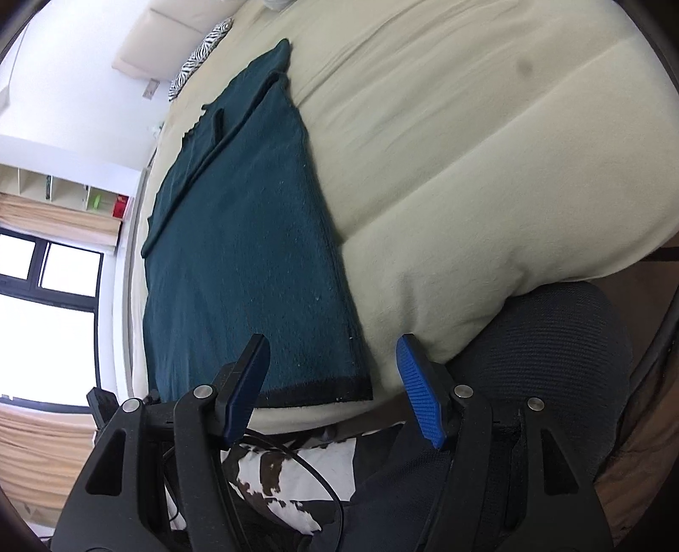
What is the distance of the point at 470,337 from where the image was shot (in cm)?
11.3

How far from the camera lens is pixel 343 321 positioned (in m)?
0.134

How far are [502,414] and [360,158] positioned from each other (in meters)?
0.145

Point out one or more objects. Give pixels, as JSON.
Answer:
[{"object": "cowhide rug", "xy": [289, 480]}, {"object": "black mesh chair", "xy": [543, 340]}, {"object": "zebra-print pillow", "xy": [200, 55]}, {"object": "garment", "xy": [238, 255]}]

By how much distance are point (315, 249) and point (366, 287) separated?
0.041 metres

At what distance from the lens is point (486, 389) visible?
0.314 ft

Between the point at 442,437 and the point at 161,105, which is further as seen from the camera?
the point at 161,105

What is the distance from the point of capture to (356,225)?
14.3 centimetres

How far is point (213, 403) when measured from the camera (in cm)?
6.9

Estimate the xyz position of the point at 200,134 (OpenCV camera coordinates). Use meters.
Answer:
(-0.224, -0.242, 0.357)

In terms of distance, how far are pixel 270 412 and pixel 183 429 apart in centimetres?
11.3

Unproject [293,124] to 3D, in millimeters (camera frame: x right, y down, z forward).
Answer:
(-32, -127, 190)

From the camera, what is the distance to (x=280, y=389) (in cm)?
14.9

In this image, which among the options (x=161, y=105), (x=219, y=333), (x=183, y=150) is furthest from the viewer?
(x=161, y=105)

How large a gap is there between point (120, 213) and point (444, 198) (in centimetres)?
301.5

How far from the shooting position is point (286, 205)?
17.6 cm

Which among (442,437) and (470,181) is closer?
(442,437)

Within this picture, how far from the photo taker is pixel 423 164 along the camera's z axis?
11.9 centimetres
